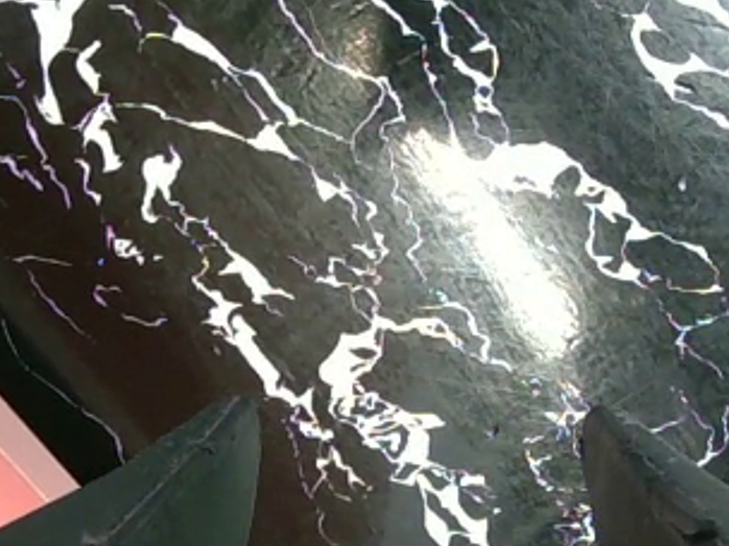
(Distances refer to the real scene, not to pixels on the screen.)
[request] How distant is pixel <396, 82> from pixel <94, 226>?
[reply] roughly 3.9 in
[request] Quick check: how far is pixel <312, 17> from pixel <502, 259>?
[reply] roughly 3.3 in
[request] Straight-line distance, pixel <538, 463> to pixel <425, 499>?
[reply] roughly 1.5 in
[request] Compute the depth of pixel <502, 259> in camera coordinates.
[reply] roughly 10.6 in
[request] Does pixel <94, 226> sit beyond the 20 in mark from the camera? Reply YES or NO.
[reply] NO
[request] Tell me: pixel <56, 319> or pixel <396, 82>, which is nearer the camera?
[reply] pixel <396, 82>
